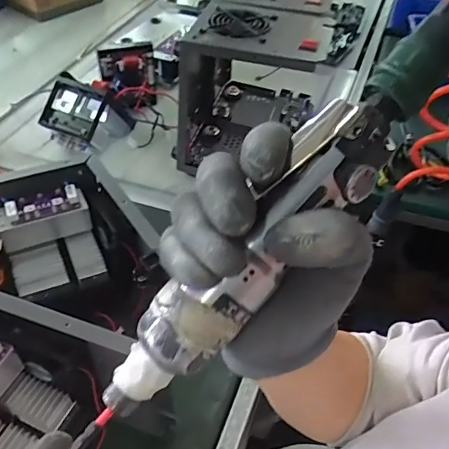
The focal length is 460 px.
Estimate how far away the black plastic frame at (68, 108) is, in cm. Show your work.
Edges: (85, 84), (63, 135)
Physical span ≈ 9.2 cm
Span in the image = √((85 − 63)² + (135 − 84)²) = 56 px
Depth = focal length × physical span ÷ span in the image = 460 × 9.2 ÷ 56 = 75.6 cm
